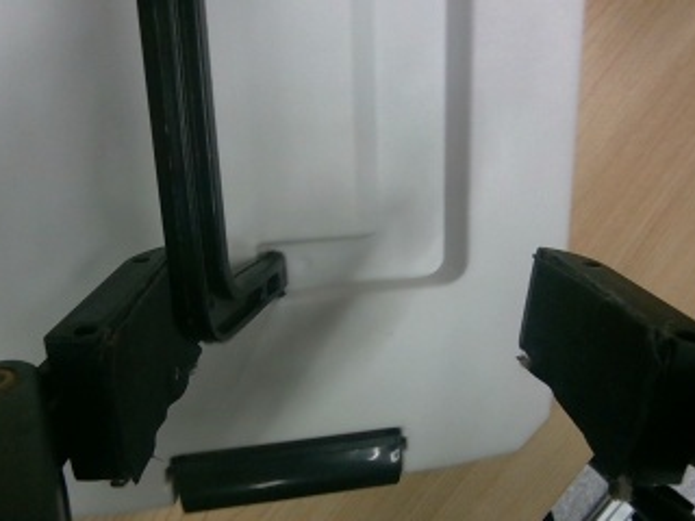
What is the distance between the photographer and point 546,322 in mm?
97

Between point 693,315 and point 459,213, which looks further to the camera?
point 693,315

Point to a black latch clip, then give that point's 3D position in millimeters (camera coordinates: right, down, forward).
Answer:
(289, 465), at (-18, 63, 144)

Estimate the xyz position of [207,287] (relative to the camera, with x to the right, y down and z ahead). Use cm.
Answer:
(-2.5, 0.5, 8.3)

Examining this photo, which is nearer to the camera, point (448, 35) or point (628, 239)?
point (448, 35)

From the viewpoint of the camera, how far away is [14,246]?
119 mm

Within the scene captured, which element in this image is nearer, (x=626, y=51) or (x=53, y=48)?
(x=53, y=48)

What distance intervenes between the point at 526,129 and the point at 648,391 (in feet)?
0.289

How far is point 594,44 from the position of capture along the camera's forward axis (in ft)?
0.525

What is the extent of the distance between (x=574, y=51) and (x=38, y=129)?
146mm

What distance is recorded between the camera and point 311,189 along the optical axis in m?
0.133

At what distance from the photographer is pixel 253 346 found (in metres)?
0.139

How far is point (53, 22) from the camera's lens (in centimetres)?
11.0

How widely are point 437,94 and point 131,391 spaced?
11.1cm

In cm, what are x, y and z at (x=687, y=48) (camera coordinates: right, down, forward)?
(11.5, -7.2, 16.8)

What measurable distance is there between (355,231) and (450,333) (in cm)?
4.5

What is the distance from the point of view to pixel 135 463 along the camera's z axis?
0.068 meters

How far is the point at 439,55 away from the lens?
133mm
